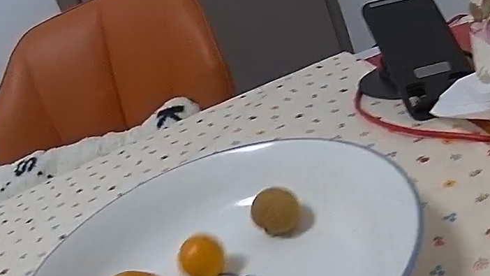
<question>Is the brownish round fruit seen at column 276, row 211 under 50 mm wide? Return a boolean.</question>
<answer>true</answer>
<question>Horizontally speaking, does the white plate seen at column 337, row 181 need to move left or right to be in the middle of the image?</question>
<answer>left</answer>
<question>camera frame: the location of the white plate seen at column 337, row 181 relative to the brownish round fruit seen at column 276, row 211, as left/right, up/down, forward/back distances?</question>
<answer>right: 33 mm; up: 16 mm; back: 3 mm</answer>
